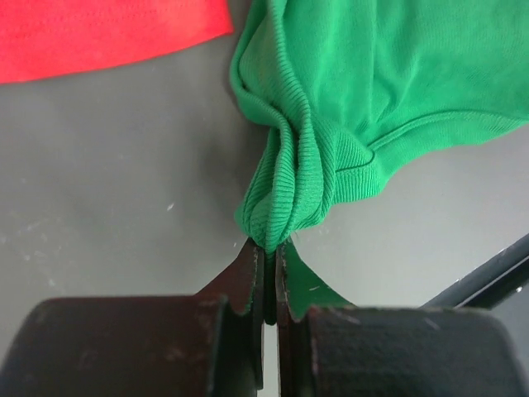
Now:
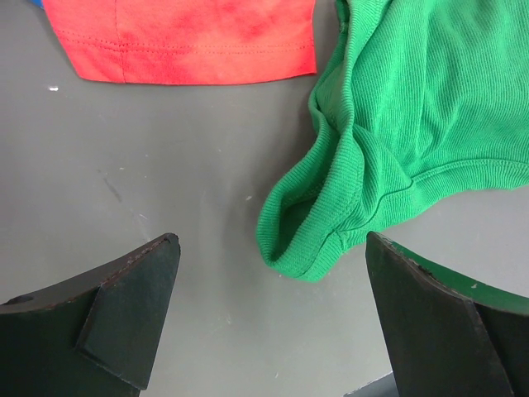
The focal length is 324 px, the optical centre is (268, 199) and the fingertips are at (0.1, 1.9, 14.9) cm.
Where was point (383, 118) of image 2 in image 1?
[324, 87]
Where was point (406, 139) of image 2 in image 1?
[357, 106]
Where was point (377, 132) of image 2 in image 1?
[319, 105]
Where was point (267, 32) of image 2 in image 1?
out of view
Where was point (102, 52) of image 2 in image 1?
out of view
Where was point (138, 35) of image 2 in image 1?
out of view
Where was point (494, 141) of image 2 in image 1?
[464, 90]
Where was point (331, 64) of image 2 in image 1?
[253, 18]
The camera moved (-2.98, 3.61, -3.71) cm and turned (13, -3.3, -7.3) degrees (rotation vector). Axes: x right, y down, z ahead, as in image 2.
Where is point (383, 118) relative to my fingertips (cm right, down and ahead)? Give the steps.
Same point in image 1: (324, 87)
Lens distortion: small
With the camera's turn undone = (324, 87) rotated by (-13, 3.3, 7.3) degrees = (349, 172)
Parallax in y = 172 - 118 = 54 px
Pixels from centre = 172 - 199 = -27 px
Depth = (focal length × move down - pixels from centre × move ahead) / parallax = (324 × 3.61 - (-27) × (-3.71)) / 54 = (1169.64 - 100.17) / 54 = 1069.47 / 54 = 19.8 cm
Right of the camera = (x - centre x) × depth / focal length = (383 - 268) × 19.8 / 324 = 7.0 cm
Down from the camera = (y - centre y) × depth / focal length = (118 - 199) × 19.8 / 324 = -5.0 cm
Offset = (right, down, depth) - fingertips = (7.0, -5.0, 19.8) - (0.1, 1.9, 14.9) = (6.9, -6.9, 4.9) cm
Would closing now pinch that exact spot? no
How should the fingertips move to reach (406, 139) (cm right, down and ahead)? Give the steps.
Same point in image 1: (357, 106)
Lens distortion: small
With the camera's turn undone = (357, 106) rotated by (-13, 3.3, 7.3) degrees = (380, 194)
Parallax in y = 194 - 139 = 55 px
Pixels from centre = 194 - 199 = -5 px
Depth = (focal length × move down - pixels from centre × move ahead) / parallax = (324 × 3.61 - (-5) × (-3.71)) / 55 = (1169.64 - 18.55) / 55 = 1151.09 / 55 = 20.9 cm
Right of the camera = (x - centre x) × depth / focal length = (406 - 268) × 20.9 / 324 = 8.9 cm
Down from the camera = (y - centre y) × depth / focal length = (139 - 199) × 20.9 / 324 = -3.9 cm
Offset = (right, down, depth) - fingertips = (8.9, -3.9, 20.9) - (0.1, 1.9, 14.9) = (8.8, -5.8, 6.0) cm
Would closing now pinch that exact spot? no
